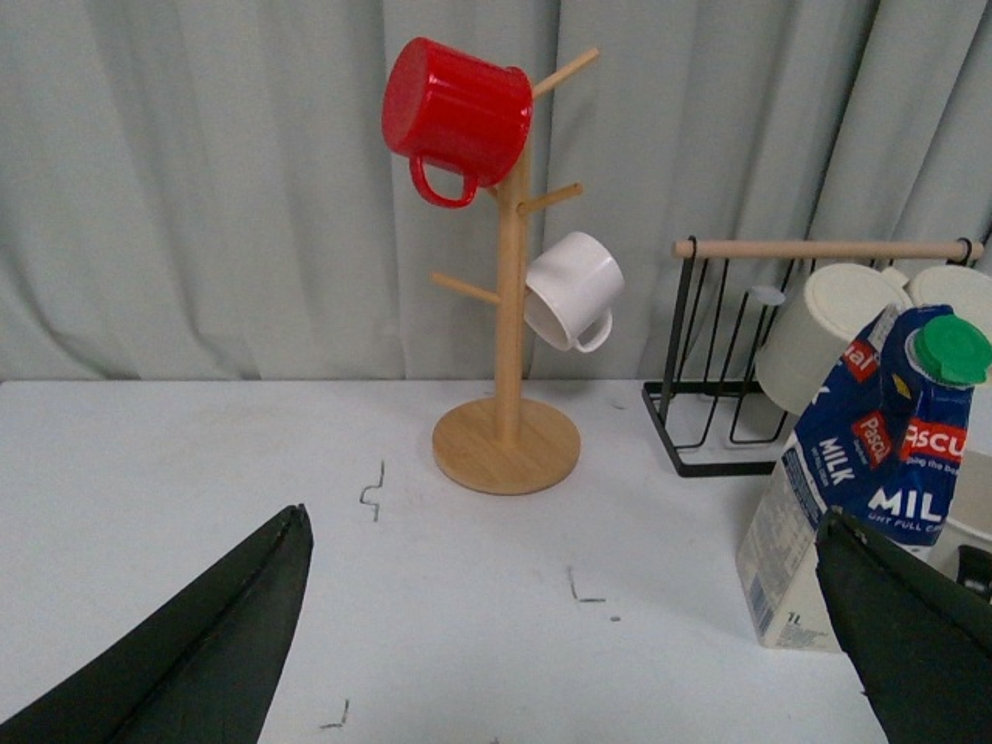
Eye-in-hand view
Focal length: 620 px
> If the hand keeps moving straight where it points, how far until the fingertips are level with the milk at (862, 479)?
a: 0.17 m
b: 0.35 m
a
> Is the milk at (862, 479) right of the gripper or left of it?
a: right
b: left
a
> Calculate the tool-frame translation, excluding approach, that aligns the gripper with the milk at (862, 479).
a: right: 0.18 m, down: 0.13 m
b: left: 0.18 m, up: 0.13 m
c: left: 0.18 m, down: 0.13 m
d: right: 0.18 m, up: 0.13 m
a
